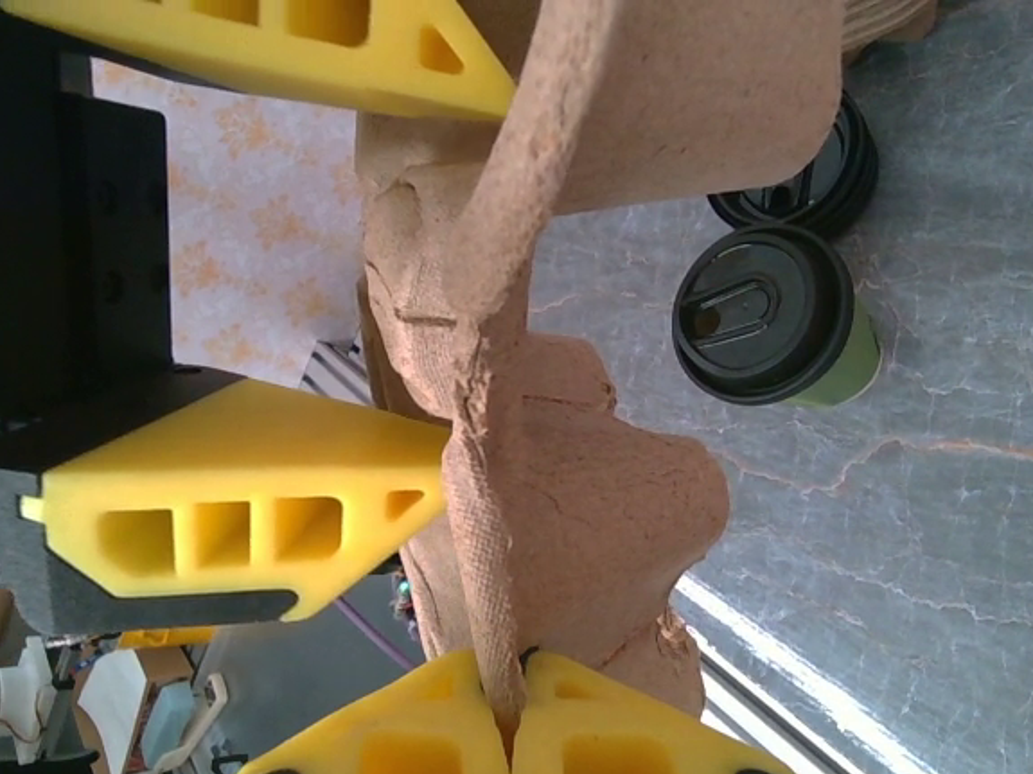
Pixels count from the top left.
[request] how wide would u say the lid seen at (764, 306) is
[meters] Round it.
[reply] 0.09 meters
[request] Checking: how far is the lid seen at (764, 306) from my camera right now? [meters] Round it.
[reply] Looks like 0.33 meters.
